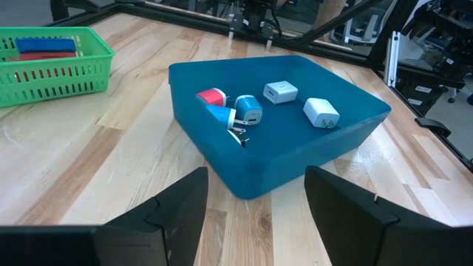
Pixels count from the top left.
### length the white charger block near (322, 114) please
5.9 cm

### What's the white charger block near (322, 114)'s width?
4.2 cm

